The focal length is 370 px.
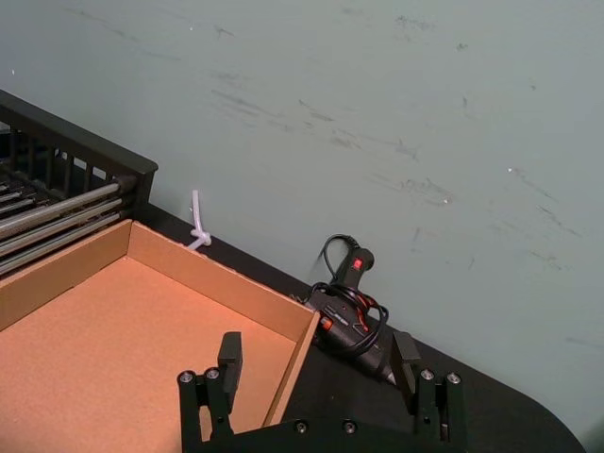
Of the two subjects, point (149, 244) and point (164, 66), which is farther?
point (164, 66)

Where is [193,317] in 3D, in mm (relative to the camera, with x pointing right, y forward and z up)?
(-97, 325, -75)

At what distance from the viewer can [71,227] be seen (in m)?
0.300

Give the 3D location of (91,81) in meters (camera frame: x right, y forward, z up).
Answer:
(-0.254, 0.439, 0.179)

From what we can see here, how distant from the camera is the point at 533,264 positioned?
0.367 metres

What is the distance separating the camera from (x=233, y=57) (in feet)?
1.252

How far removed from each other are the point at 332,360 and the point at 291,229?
0.156m

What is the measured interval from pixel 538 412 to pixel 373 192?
285 millimetres

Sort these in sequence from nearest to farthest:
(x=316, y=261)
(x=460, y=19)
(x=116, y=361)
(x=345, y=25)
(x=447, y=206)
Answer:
1. (x=116, y=361)
2. (x=460, y=19)
3. (x=345, y=25)
4. (x=447, y=206)
5. (x=316, y=261)

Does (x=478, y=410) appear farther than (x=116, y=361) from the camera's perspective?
Yes

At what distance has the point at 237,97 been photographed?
0.395 metres

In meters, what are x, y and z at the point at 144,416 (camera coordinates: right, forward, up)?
(-0.102, 0.237, -0.119)

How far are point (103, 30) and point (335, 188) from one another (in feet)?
1.032

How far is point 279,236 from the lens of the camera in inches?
17.25

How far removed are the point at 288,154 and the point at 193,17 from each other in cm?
16.9

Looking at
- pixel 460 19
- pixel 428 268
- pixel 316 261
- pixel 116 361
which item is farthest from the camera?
pixel 316 261

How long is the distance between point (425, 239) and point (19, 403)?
0.355 meters

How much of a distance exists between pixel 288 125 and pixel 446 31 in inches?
6.66

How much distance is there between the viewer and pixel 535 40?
30.6 cm

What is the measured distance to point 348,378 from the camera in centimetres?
32.9

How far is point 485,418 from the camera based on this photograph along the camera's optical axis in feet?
1.135

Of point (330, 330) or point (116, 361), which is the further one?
point (330, 330)

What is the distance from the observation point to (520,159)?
0.339 meters
